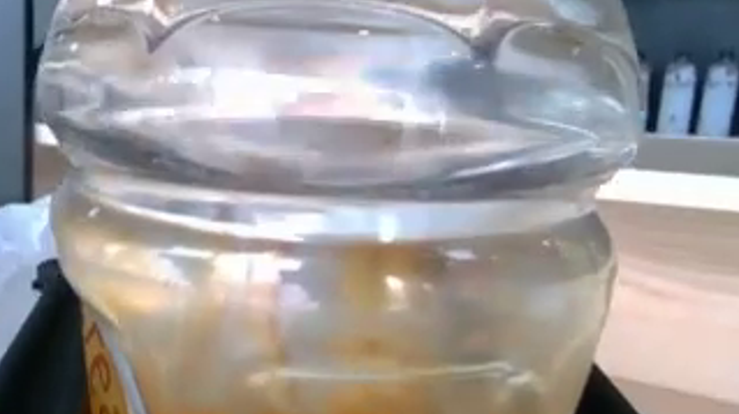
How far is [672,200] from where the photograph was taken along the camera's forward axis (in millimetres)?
479

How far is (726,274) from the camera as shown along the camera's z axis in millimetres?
592

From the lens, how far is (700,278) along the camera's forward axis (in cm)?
60.1

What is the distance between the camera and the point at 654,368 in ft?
2.056

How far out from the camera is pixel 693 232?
593 mm

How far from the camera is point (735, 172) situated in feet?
1.577

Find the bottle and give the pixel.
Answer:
[334,102]

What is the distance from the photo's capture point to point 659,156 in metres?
0.524

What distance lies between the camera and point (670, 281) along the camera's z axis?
23.96 inches
